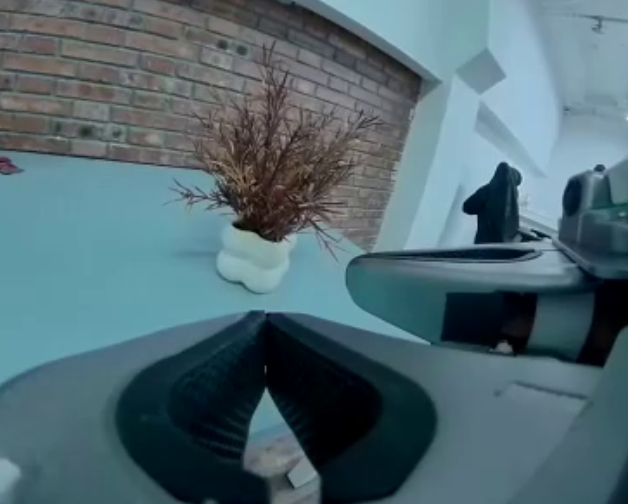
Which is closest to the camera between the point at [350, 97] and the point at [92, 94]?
The point at [92, 94]
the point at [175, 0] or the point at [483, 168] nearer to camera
The point at [175, 0]
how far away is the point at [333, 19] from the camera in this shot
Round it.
73 centimeters
